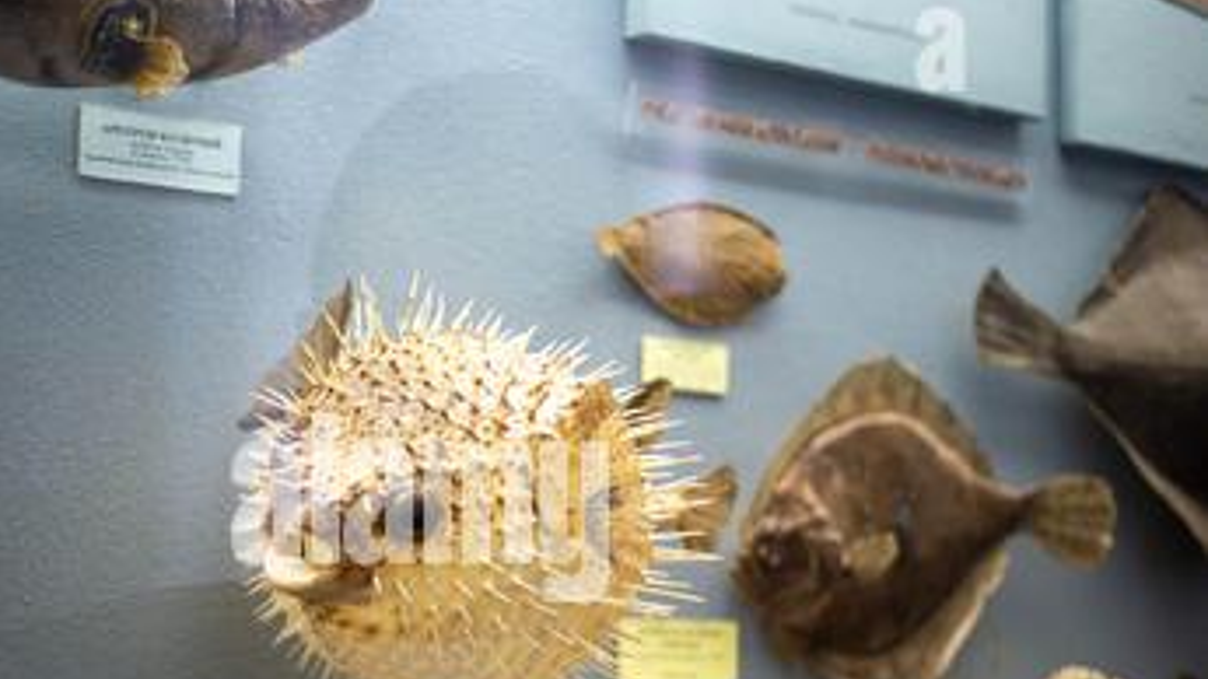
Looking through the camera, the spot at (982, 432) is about 139.1 centimeters away.
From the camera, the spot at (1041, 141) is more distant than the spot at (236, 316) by 21.2 centimeters.
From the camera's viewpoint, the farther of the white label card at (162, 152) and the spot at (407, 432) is the white label card at (162, 152).
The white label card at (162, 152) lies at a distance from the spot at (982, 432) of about 53.4 centimeters.
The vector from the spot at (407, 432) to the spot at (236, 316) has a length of 23.3 centimeters.
